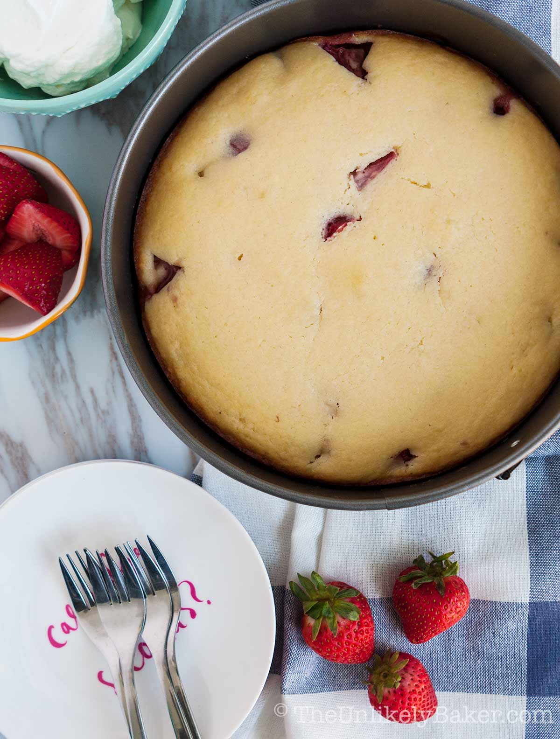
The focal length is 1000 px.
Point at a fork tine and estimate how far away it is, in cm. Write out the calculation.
Location: (73, 589)
Opposite edges: (58, 557), (83, 612)
Size in the image = sqrt((83 - 58)^2 + (612 - 557)^2) = 60 px
Physical size ≈ 3.0 cm
Distance = focal length * physical size / size in the image = 1000 * 3.0 / 60 = 50.0 cm
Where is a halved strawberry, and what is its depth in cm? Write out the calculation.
Location: (44, 225)
Opposite edges: (12, 216), (80, 236)
Size in the image = sqrt((80 - 12)^2 + (236 - 216)^2) = 71 px
Physical size ≈ 3.2 cm
Distance = focal length * physical size / size in the image = 1000 * 3.2 / 71 = 45.1 cm
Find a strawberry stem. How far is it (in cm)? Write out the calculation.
Location: (325, 602)
Opposite edges: (290, 582), (358, 620)
Size in the image = sqrt((358 - 290)^2 + (620 - 582)^2) = 78 px
Physical size ≈ 3.8 cm
Distance = focal length * physical size / size in the image = 1000 * 3.8 / 78 = 48.7 cm
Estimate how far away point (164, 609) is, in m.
0.49
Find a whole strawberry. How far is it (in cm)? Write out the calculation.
Location: (334, 620)
Opposite edges: (298, 573), (365, 661)
Size in the image = sqrt((365 - 298)^2 + (661 - 573)^2) = 111 px
Physical size ≈ 5.4 cm
Distance = focal length * physical size / size in the image = 1000 * 5.4 / 111 = 48.6 cm
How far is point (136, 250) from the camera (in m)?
0.44
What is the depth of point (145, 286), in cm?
43.5
